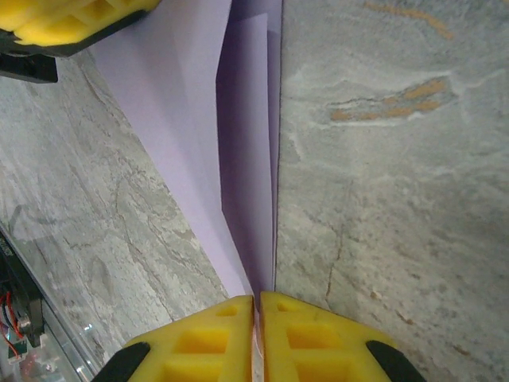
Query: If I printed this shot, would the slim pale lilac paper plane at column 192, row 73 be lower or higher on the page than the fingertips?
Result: higher
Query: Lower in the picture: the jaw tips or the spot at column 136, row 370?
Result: the spot at column 136, row 370
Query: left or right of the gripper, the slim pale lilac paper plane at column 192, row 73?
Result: left
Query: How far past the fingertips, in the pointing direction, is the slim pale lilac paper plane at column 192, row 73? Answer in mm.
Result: 36 millimetres
